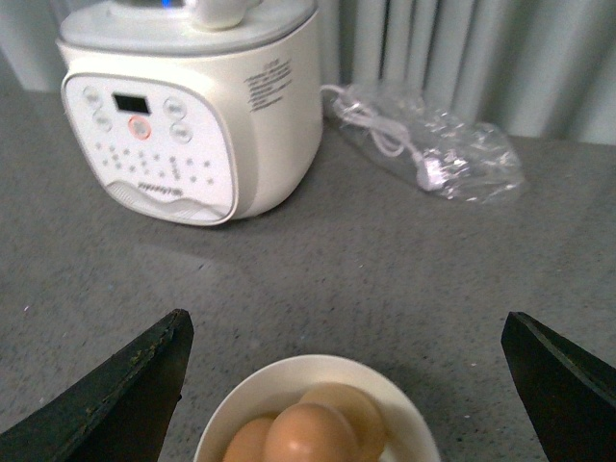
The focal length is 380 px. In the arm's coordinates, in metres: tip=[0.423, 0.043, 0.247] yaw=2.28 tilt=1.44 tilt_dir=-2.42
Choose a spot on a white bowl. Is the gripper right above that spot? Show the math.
White bowl: at (274, 387)
Spot straight below the gripper: (339, 458)
Offset right in the picture ≈ -0.033 m
Offset up in the picture ≈ 0.053 m
Picture right, in the arm's axes = (cos(yaw), sin(yaw)) = (cos(2.28), sin(2.28)) = (-0.651, 0.759)
Picture up, in the arm's axes = (-sin(yaw), cos(yaw)) = (-0.759, -0.651)
Move = offset right · picture right + offset up · picture up = -0.033 · (-0.651, 0.759) + 0.053 · (-0.759, -0.651) = (-0.019, -0.060) m
Goal = tip + move = (0.423, 0.043) + (-0.019, -0.060) = (0.404, -0.017) m
Length of the move = √((-0.019)² + (-0.060)²) = 0.063 m
Lined up (within 0.02 m)? 0.063 ≥ 0.02, so no
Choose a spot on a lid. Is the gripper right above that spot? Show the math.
Lid: at (164, 18)
Spot straight below the gripper: (339, 458)
Offset right in the picture ≈ -0.117 m
Offset up in the picture ≈ 0.261 m
Picture right, in the arm's axes = (cos(yaw), sin(yaw)) = (cos(2.28), sin(2.28)) = (-0.651, 0.759)
Picture up, in the arm's axes = (-sin(yaw), cos(yaw)) = (-0.759, -0.651)
Move = offset right · picture right + offset up · picture up = -0.117 · (-0.651, 0.759) + 0.261 · (-0.759, -0.651) = (-0.122, -0.259) m
Goal = tip + move = (0.423, 0.043) + (-0.122, -0.259) = (0.301, -0.216) m
Length of the move = √((-0.122)² + (-0.259)²) = 0.286 m
Lined up (within 0.02 m)? 0.286 ≥ 0.02, so no
